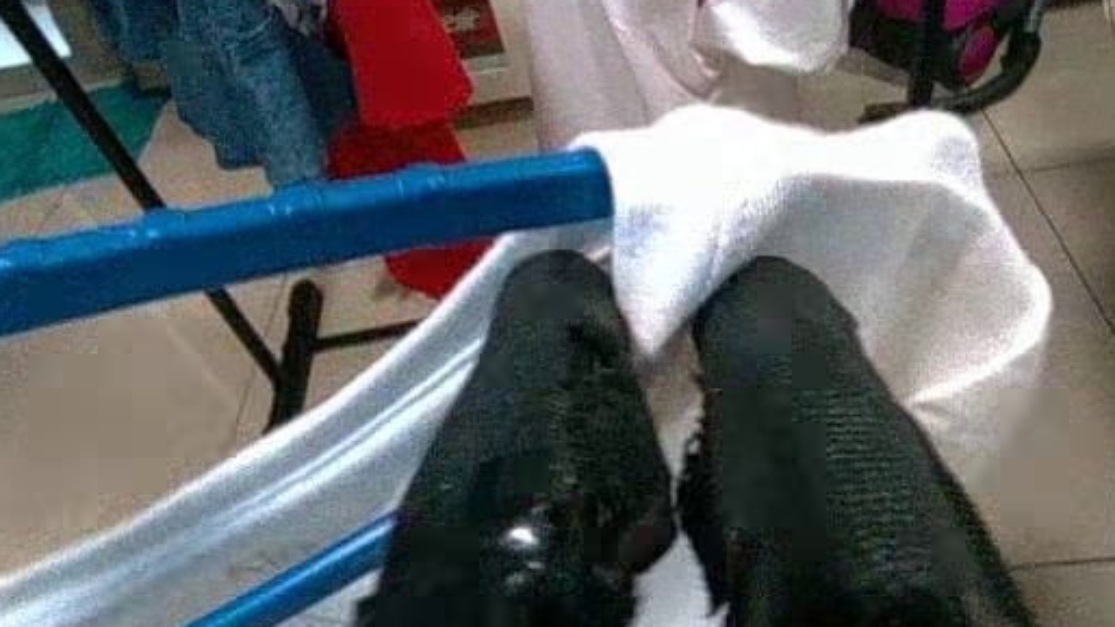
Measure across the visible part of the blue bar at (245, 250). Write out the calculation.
Real span ≈ 1.1 cm
Edges: (236, 204), (251, 279)
Apparent span = sqrt((251 - 236)^2 + (279 - 204)^2) = 76 px
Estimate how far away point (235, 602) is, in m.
0.139
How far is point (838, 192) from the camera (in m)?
0.096
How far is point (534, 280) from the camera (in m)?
0.084
